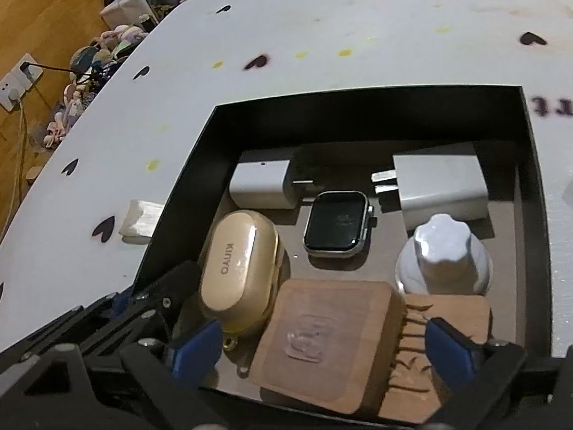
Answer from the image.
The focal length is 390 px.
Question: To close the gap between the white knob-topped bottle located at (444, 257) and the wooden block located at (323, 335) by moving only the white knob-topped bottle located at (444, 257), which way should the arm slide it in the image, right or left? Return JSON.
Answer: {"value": "left"}

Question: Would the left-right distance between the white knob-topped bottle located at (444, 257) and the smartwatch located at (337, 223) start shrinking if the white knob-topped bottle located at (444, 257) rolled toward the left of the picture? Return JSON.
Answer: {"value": "yes"}

